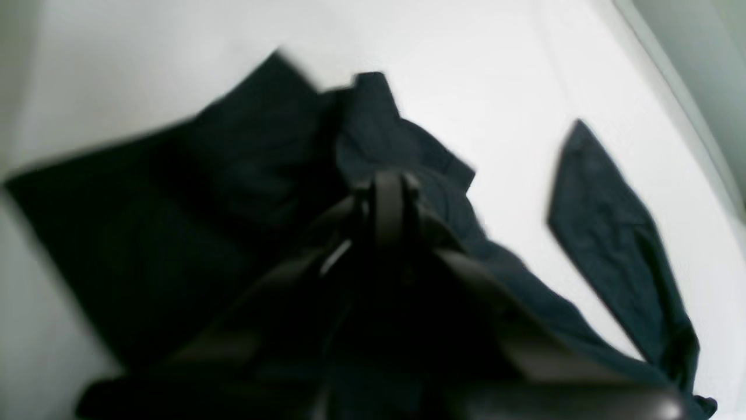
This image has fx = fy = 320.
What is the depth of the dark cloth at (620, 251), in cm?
34.8
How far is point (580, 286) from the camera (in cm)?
29.2
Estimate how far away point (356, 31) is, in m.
0.241
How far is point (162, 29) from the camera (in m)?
0.176
